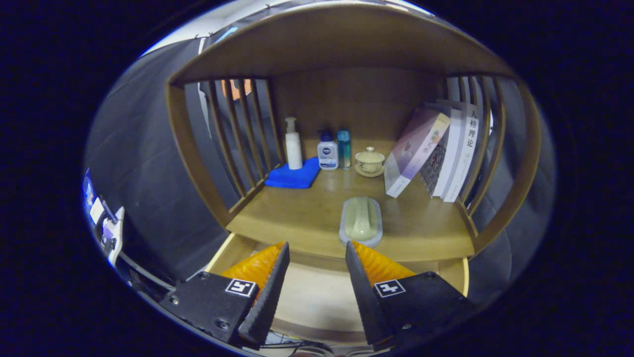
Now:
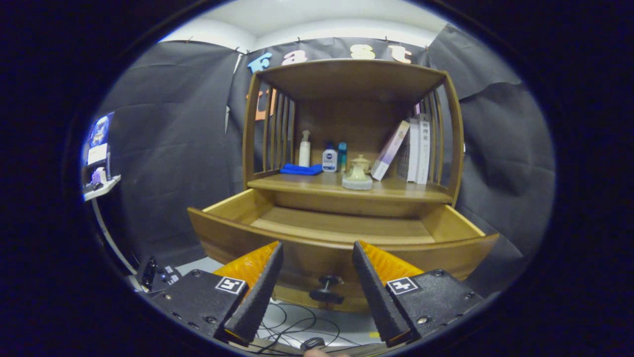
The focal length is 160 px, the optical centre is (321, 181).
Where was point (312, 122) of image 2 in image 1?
[296, 103]
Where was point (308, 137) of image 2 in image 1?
[294, 125]
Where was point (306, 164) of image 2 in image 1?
[298, 164]
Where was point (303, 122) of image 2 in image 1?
[285, 105]
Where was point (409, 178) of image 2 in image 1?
[435, 193]
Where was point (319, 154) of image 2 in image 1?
[313, 145]
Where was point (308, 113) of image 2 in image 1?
[289, 92]
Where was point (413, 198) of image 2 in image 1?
[431, 260]
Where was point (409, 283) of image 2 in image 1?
on the gripper
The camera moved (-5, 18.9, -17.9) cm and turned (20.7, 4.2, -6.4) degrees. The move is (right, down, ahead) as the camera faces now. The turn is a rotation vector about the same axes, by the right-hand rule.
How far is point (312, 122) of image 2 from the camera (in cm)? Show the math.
Same point in image 1: (296, 103)
Lens distortion: too large to triangulate
Depth ≈ 68.1 cm
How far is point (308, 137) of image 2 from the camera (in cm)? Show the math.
Same point in image 1: (294, 125)
Lens distortion: too large to triangulate
Depth ≈ 67.7 cm
